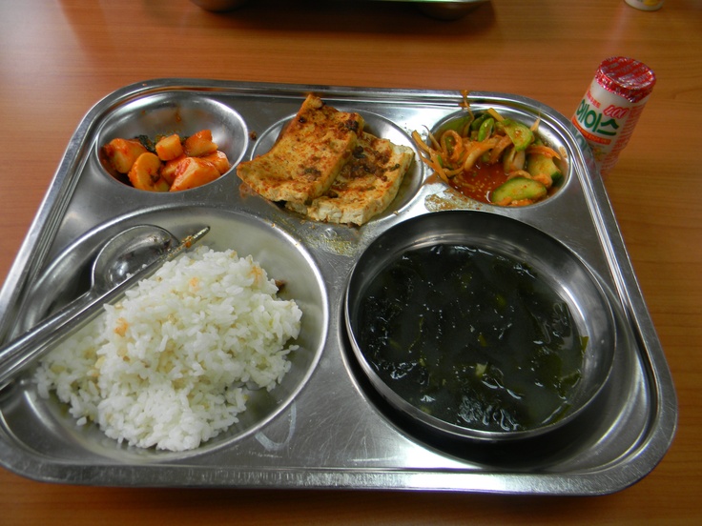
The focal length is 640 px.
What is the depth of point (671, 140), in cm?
41.9
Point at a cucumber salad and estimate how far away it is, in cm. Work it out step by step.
Pixel: (492, 158)
Edges: (412, 135), (563, 177)
Size in pixels = sqrt((563 - 412)^2 + (177 - 135)^2) = 157 px
Real size: about 9.5 cm
Distance from the camera = focal length * real size / size in pixels = 640 * 9.5 / 157 = 38.7 cm
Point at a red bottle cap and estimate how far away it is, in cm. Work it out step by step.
Pixel: (626, 77)
Edges: (597, 69), (654, 85)
Size in pixels = sqrt((654 - 597)^2 + (85 - 69)^2) = 59 px
Real size: about 3.2 cm
Distance from the camera = focal length * real size / size in pixels = 640 * 3.2 / 59 = 34.7 cm
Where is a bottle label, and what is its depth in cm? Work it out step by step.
Pixel: (606, 123)
Edges: (604, 89), (608, 169)
Size in pixels = sqrt((608 - 604)^2 + (169 - 89)^2) = 80 px
Real size: about 4.6 cm
Distance from the camera = focal length * real size / size in pixels = 640 * 4.6 / 80 = 36.8 cm
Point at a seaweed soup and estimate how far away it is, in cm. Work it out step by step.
Pixel: (472, 337)
Edges: (367, 290), (575, 387)
Size in pixels = sqrt((575 - 367)^2 + (387 - 290)^2) = 230 px
Real size: about 10.8 cm
Distance from the camera = focal length * real size / size in pixels = 640 * 10.8 / 230 = 30.1 cm
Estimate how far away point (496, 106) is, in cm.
40.4
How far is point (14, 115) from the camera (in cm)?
40.7
